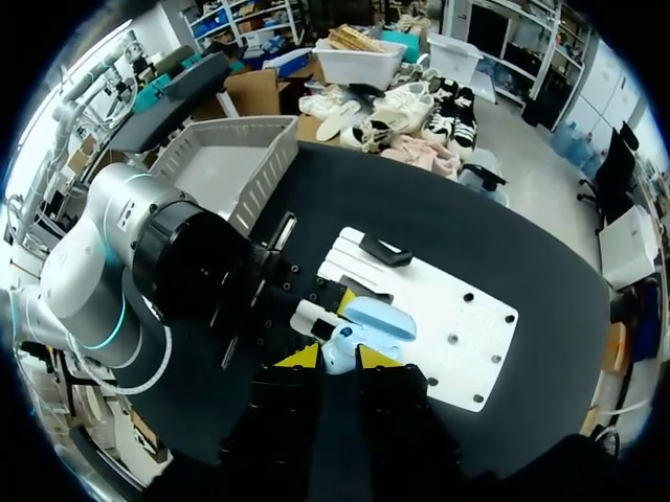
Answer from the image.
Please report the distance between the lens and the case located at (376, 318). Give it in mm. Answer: Around 125 mm.
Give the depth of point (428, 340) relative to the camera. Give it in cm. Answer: Around 25.4 cm.
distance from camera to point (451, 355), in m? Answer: Around 0.243 m.
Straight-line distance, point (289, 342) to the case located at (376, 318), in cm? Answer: Around 6.5 cm.
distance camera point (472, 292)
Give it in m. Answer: Around 0.266 m.
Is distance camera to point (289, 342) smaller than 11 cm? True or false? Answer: False.
